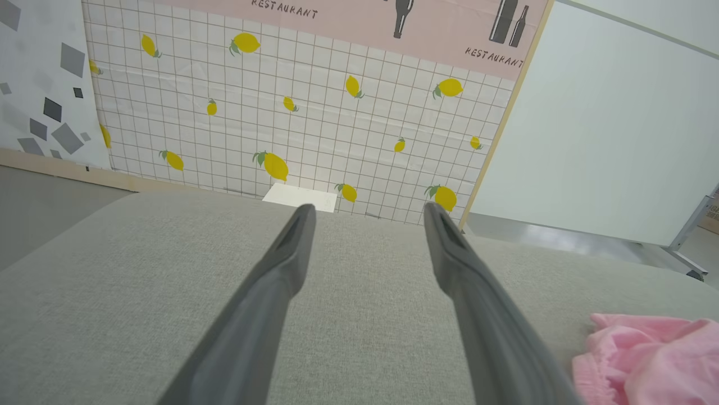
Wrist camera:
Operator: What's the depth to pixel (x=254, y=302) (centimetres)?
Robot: It's roughly 6.8cm from the lens.
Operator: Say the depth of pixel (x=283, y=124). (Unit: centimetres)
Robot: I'd estimate 84.5cm.
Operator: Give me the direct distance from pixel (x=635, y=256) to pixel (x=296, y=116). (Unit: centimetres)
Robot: approx 159.3cm
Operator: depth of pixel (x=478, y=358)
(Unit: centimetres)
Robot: Estimated at 6.0cm.
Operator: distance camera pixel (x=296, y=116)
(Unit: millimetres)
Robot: Around 833mm.
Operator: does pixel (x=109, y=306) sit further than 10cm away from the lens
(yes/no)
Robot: Yes
